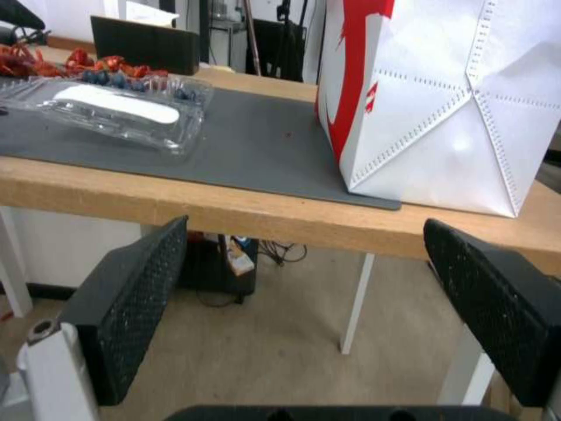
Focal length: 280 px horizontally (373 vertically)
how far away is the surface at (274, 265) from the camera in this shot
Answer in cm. Maybe 151.3 centimeters.
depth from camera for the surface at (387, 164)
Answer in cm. 27.6 centimeters.
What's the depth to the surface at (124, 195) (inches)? Approximately 9.6 inches.
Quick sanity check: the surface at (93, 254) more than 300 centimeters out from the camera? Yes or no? no
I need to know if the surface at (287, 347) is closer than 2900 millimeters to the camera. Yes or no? yes
